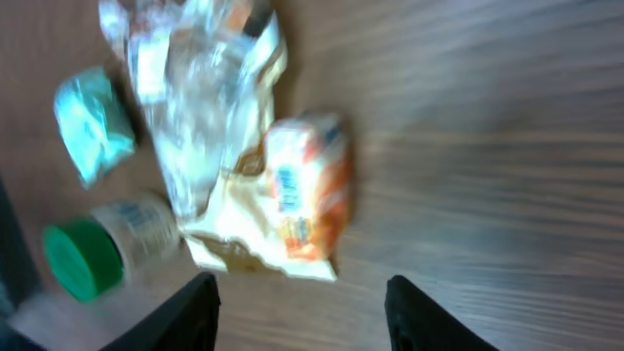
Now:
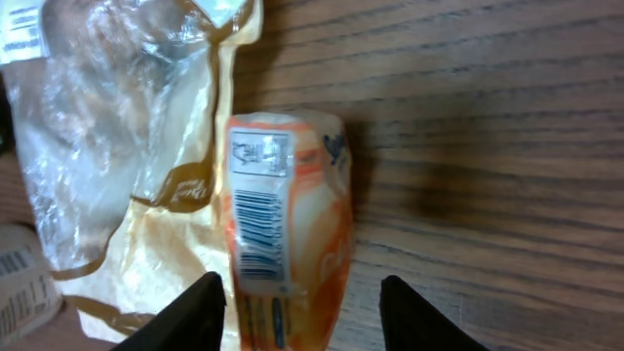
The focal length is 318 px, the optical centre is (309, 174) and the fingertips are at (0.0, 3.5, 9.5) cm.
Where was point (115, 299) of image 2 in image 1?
[216, 231]
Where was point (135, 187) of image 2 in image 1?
[221, 163]
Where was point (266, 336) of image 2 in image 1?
[299, 238]
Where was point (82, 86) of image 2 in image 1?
[187, 107]
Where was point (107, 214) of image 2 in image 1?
[206, 181]
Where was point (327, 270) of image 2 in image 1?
[326, 204]
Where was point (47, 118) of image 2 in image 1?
[169, 126]
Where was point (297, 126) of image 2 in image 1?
[304, 128]
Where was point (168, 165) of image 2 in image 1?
[238, 149]
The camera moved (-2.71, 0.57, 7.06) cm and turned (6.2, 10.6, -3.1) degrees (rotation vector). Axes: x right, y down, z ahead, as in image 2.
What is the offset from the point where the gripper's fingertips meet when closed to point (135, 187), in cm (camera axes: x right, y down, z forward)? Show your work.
Match in image 1: (221, 163)
Lens distortion: small
Corrected for the turn = (221, 163) rotated by (-6.2, -10.6, 3.1) degrees = (153, 191)
Disparity in x = 153 − 135 = 18 px
Pixels from centre = 153 − 309 = -156 px
Depth = (focal length × move right − pixels from centre × move ahead) ÷ disparity = (318 × (-2.71) − (-156) × 7.06) ÷ 18 = (-861.78 − (-1101.36)) ÷ 18 = 239.58 ÷ 18 = 13.3 cm
Right of the camera = (x − centre x) × depth ÷ focal length = (135 − 309) × 13.3 ÷ 318 = -7.3 cm
Down from the camera = (y − centre y) × depth ÷ focal length = (187 − 174) × 13.3 ÷ 318 = 0.5 cm
From the fingertips = (right, down, depth) − fingertips = (-7.3, 0.5, 13.3) − (0.0, 3.5, 9.5) = (-7.3, -3.0, 3.8) cm
Would closing now pinch that exact spot? no
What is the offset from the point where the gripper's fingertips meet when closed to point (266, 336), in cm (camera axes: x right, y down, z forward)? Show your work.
Match in image 1: (299, 238)
Lens distortion: small
Corrected for the turn = (299, 238) rotated by (-6.2, -10.6, 3.1) degrees = (233, 275)
Disparity in y = 275 − 336 = -61 px
Pixels from centre = 275 − 174 = 101 px
Depth = (focal length × move down − pixels from centre × move ahead) ÷ disparity = (318 × 0.57 − 101 × 7.06) ÷ (-61) = (181.26 − 713.06) ÷ (-61) = -531.8 ÷ (-61) = 8.7 cm
Right of the camera = (x − centre x) × depth ÷ focal length = (266 − 309) × 8.7 ÷ 318 = -1.2 cm
Down from the camera = (y − centre y) × depth ÷ focal length = (336 − 174) × 8.7 ÷ 318 = 4.4 cm
From the fingertips = (right, down, depth) − fingertips = (-1.2, 4.4, 8.7) − (0.0, 3.5, 9.5) = (-1.2, 0.9, -0.8) cm
Would closing now pinch that exact spot? yes
